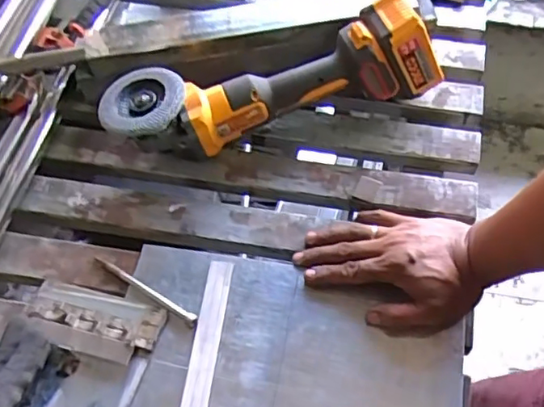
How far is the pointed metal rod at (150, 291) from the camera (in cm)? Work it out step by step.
Edge pixels: (94, 258), (196, 321)
Real span ≈ 12.2 cm
Apparent span = √((196 - 94)² + (321 - 258)²) = 120 px
Focal length ≈ 570 px
Distance = focal length · real span / apparent span = 570 · 12.2 / 120 = 58.0 cm
